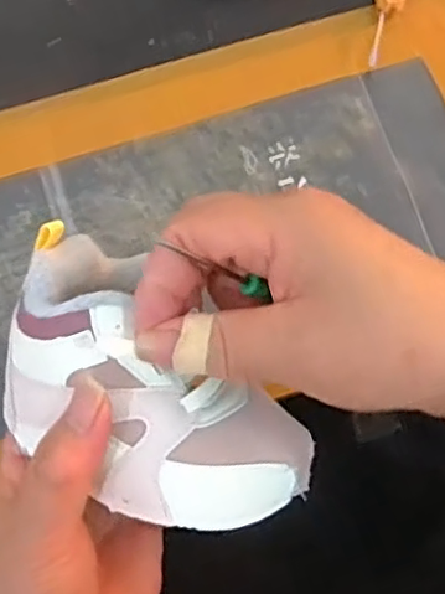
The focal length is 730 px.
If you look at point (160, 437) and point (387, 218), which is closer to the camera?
point (160, 437)

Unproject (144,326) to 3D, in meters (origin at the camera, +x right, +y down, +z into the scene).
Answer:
(-0.027, 0.010, 0.257)

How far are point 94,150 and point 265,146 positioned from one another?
9.8 centimetres

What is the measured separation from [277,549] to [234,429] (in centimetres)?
14.1

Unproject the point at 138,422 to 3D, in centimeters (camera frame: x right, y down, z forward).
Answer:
(-3.1, 4.6, 26.6)

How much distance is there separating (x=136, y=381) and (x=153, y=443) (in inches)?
0.92

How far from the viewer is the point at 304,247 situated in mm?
236

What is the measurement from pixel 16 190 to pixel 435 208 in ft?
0.776

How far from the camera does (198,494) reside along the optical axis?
273 mm

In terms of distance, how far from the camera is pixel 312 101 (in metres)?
0.429

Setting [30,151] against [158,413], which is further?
[30,151]

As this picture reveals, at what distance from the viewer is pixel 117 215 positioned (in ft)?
1.354

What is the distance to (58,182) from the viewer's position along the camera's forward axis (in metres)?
0.419

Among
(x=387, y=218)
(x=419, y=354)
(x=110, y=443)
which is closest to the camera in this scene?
(x=419, y=354)

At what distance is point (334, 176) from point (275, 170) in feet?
0.109

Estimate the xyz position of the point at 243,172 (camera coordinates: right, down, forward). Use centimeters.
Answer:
(1.2, -7.1, 42.0)

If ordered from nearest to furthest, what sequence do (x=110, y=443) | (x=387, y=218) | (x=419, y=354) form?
(x=419, y=354) → (x=110, y=443) → (x=387, y=218)

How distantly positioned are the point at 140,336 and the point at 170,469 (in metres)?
0.052

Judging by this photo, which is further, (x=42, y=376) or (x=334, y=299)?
(x=42, y=376)

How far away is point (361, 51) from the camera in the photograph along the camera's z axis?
0.436 metres

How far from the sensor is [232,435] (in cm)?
28.0

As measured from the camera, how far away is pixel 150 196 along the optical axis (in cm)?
41.7

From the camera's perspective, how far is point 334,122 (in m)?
0.424
